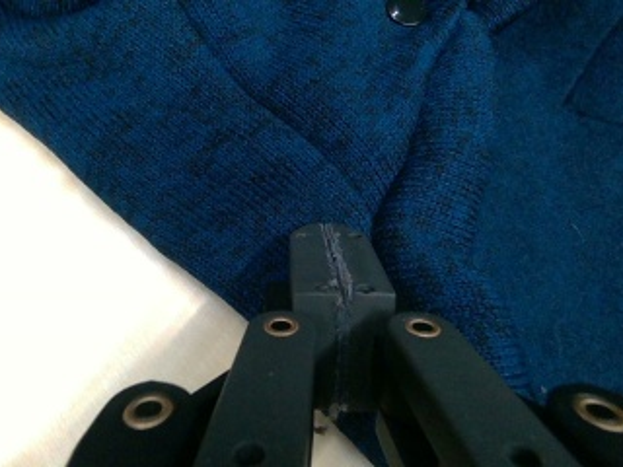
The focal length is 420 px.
<question>How distant is pixel 561,316 from the knit located at 460,146? Measure in millimetres. Leave out the unit.</question>
<answer>47</answer>
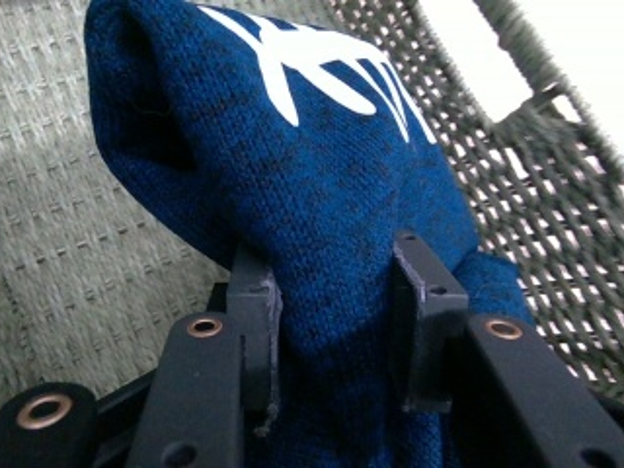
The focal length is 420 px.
<question>How distant is pixel 260,408 from the blue garment located at 336,213? Measure in millimetres. Leave out the unit.</question>
<answer>41</answer>
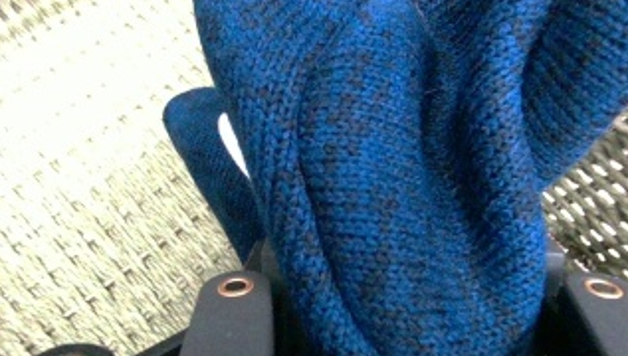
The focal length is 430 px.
<question>How distant is pixel 82,28 from the blue knitted cloth located at 411,198? Measure in millimetres. Leave out the unit.</question>
<answer>278</answer>
